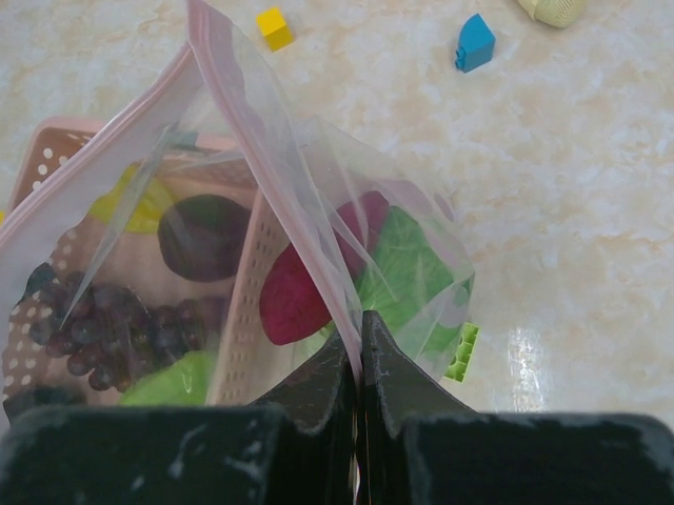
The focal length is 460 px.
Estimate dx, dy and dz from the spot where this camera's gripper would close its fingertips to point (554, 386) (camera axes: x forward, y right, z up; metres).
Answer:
(0.205, 0.168, -0.087)

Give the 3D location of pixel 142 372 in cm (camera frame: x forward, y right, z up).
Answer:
(37.6, -15.5, -9.6)

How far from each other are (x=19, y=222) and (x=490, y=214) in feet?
1.131

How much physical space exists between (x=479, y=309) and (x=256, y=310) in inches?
7.22

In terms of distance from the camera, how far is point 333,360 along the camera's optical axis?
0.100 metres

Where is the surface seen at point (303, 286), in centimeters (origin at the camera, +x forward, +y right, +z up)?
(26.0, -1.8, -1.9)

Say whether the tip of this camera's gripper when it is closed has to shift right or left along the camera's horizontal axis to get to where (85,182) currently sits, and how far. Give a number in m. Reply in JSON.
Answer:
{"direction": "left", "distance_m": 0.074}

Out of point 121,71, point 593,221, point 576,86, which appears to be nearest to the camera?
point 593,221

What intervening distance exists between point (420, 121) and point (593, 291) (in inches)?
8.44

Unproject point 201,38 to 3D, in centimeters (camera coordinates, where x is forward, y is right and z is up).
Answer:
(10.3, -3.0, 4.7)

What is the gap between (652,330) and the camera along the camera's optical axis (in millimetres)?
347

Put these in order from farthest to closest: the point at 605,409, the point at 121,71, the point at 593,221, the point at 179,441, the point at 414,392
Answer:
1. the point at 121,71
2. the point at 593,221
3. the point at 605,409
4. the point at 414,392
5. the point at 179,441

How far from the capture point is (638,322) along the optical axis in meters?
0.350

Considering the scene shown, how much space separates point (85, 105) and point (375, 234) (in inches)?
14.95

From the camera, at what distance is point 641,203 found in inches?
14.49

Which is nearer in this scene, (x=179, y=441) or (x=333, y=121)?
(x=179, y=441)

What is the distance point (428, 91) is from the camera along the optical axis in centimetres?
42.6

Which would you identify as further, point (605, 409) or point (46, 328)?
point (46, 328)

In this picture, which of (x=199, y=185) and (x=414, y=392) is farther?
(x=199, y=185)

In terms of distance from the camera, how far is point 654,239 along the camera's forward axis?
0.360 metres

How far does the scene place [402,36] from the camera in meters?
0.443

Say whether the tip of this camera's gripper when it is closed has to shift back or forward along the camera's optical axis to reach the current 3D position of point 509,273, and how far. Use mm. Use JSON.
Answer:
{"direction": "forward", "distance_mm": 230}

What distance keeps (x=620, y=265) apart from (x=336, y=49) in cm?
33.2

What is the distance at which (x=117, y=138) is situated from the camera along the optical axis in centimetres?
11.8

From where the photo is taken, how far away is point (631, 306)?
0.354 meters

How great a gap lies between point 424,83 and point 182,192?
243mm

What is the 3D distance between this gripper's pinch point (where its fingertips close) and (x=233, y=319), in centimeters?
19.8
